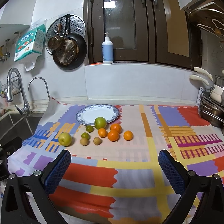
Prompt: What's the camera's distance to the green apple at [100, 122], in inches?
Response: Estimated at 15.5 inches.

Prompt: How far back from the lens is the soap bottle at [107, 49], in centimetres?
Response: Close to 48.1 centimetres.

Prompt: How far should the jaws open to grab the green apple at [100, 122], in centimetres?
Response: That'd be about 4.7 centimetres.

